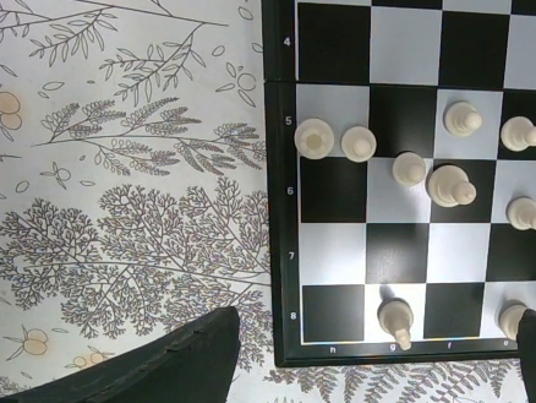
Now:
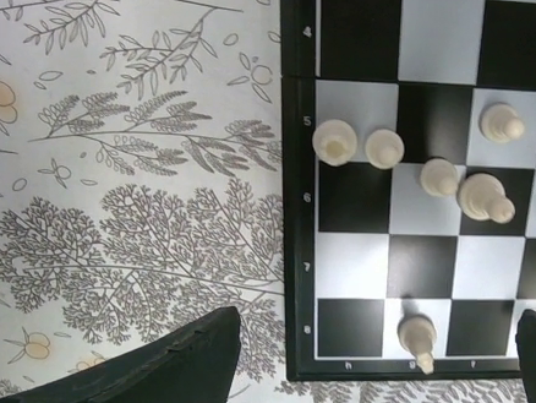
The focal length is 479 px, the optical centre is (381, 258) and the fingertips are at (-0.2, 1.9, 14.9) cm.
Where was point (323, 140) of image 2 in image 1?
[303, 137]
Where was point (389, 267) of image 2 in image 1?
[367, 254]
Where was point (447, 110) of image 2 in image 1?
[413, 110]
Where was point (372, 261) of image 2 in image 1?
[351, 249]
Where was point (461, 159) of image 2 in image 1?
[429, 153]
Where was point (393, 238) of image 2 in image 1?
[370, 226]
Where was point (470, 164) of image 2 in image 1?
[437, 157]
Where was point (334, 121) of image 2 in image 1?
[313, 120]
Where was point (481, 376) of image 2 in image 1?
[457, 358]
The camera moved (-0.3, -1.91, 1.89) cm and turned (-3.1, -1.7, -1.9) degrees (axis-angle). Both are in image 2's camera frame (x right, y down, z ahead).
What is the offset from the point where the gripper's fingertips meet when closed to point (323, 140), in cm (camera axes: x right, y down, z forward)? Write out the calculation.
Match in image 1: (303, 137)
Lens distortion: small
Without the rotation = (303, 137) rotated by (3.1, 1.7, 1.9) degrees = (321, 107)
Disparity in y = 107 - 140 = -33 px
Pixels from centre = 107 - 258 = -151 px
Depth = (focal length × move down - pixels from centre × move ahead) / disparity = (479 × (-1.91) - (-151) × 1.89) / (-33) = (-914.89 - (-285.39)) / (-33) = -629.5 / (-33) = 19.1 cm
Right of the camera = (x - centre x) × depth / focal length = (323 - 381) × 19.1 / 479 = -2.3 cm
Down from the camera = (y - centre y) × depth / focal length = (140 - 258) × 19.1 / 479 = -4.7 cm
Offset = (right, down, depth) - fingertips = (-2.3, -4.7, 19.1) - (-0.2, 1.9, 14.9) = (-2.1, -6.6, 4.2) cm
Would closing now pinch that exact spot? no
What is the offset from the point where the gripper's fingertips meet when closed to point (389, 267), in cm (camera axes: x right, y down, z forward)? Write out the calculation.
Match in image 1: (367, 254)
Lens distortion: small
Without the rotation = (367, 254) rotated by (3.1, 1.7, 1.9) degrees = (382, 228)
Disparity in y = 228 - 267 = -39 px
Pixels from centre = 228 - 258 = -30 px
Depth = (focal length × move down - pixels from centre × move ahead) / disparity = (479 × (-1.91) - (-30) × 1.89) / (-39) = (-914.89 - (-56.7)) / (-39) = -858.19 / (-39) = 22.0 cm
Right of the camera = (x - centre x) × depth / focal length = (389 - 381) × 22.0 / 479 = 0.4 cm
Down from the camera = (y - centre y) × depth / focal length = (267 - 258) × 22.0 / 479 = 0.4 cm
Offset = (right, down, depth) - fingertips = (0.4, 0.4, 22.0) - (-0.2, 1.9, 14.9) = (0.6, -1.5, 7.1) cm
Would closing now pinch that exact spot? no
